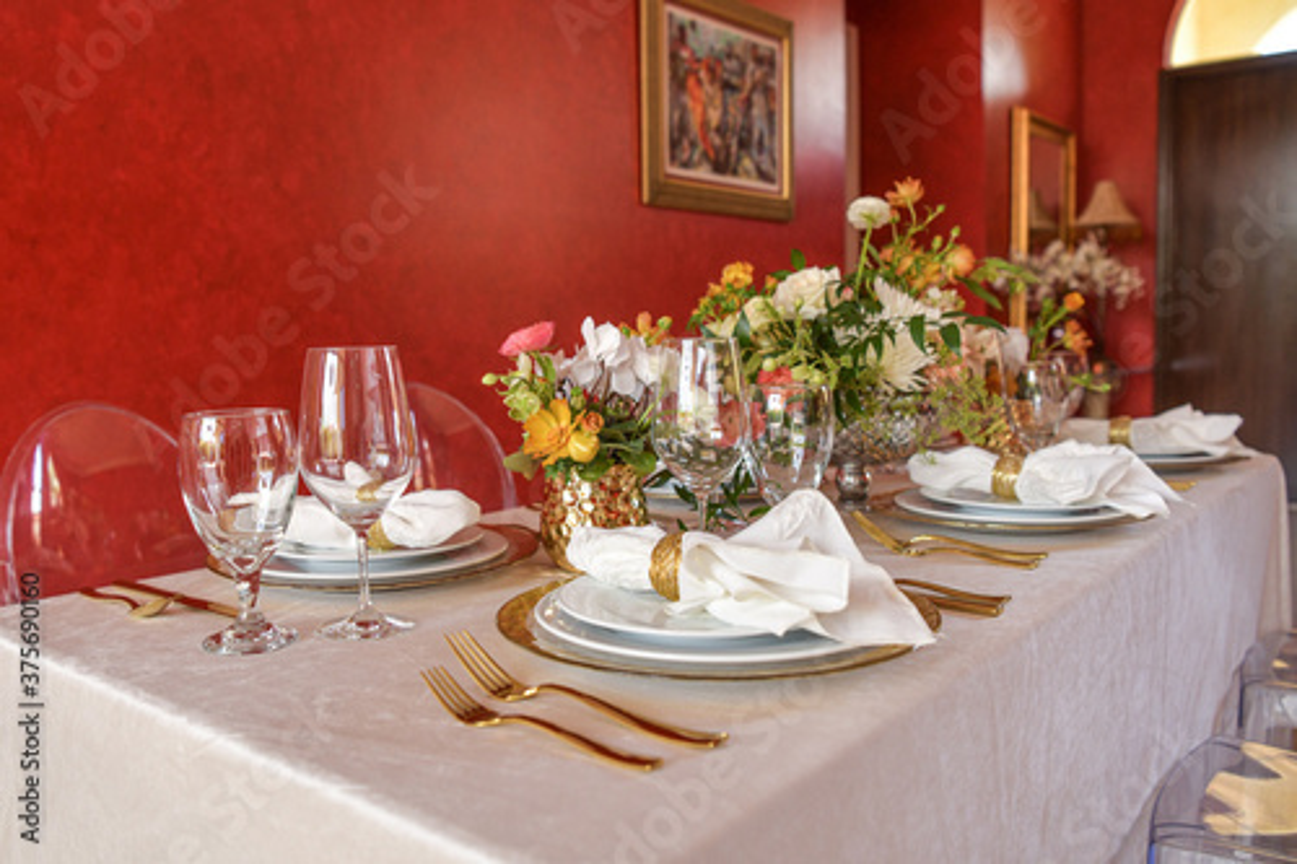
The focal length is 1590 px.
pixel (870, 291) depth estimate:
6.0 ft
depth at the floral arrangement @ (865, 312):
5.9 ft
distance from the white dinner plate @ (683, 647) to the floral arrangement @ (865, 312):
2.4 ft
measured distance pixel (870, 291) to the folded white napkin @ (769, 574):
2.5 ft
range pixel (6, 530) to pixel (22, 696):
2.1 ft
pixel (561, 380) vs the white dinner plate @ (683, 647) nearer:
the white dinner plate @ (683, 647)
